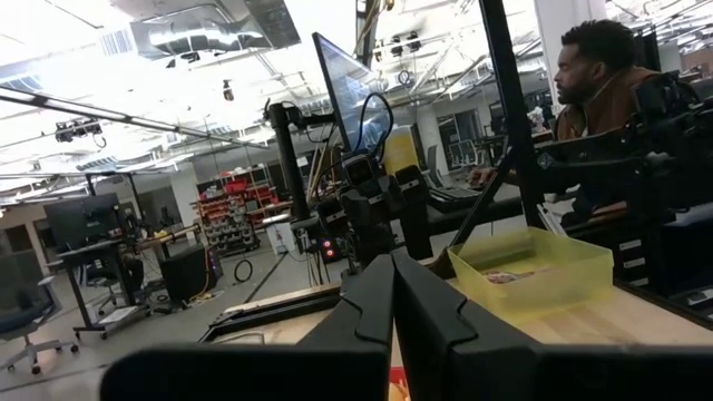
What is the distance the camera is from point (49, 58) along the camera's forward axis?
333.6cm

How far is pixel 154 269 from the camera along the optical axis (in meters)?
4.830

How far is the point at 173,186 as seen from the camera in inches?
200.79

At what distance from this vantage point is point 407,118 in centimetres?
493.7

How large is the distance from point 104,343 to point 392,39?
4.896 metres

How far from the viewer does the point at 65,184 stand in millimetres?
4779

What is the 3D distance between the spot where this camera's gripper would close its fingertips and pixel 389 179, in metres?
0.499

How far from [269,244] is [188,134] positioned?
6.232 feet

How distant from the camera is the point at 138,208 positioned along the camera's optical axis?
15.627ft

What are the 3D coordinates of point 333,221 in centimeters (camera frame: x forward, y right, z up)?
(60.9, -4.4, -2.9)

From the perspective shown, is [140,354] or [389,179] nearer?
[140,354]

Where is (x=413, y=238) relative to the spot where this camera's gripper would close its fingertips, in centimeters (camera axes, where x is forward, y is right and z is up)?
(106.3, 16.6, -9.5)

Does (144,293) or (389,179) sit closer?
(389,179)

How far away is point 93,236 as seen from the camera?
3.827m

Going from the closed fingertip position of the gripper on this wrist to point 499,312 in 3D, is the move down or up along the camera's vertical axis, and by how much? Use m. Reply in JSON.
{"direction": "down", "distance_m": 0.143}

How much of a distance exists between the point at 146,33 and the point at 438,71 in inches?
136.05

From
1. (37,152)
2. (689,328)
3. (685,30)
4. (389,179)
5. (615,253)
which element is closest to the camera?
(689,328)

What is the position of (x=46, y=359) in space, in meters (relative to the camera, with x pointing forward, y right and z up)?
(3.702, -3.249, -1.611)

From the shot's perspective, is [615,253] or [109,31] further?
[109,31]

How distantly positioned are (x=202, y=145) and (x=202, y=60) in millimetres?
1306

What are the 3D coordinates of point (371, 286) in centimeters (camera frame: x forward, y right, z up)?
(8.1, 0.3, -1.9)

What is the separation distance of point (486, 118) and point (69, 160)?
5.617 m

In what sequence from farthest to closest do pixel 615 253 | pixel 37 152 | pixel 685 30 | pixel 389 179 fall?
pixel 37 152
pixel 685 30
pixel 615 253
pixel 389 179

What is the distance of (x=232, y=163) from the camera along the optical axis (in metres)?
5.208

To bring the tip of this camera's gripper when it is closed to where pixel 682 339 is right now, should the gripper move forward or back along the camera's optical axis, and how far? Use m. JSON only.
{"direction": "forward", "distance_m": 0.288}

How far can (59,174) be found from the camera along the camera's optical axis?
4649mm

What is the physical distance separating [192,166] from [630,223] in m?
5.308
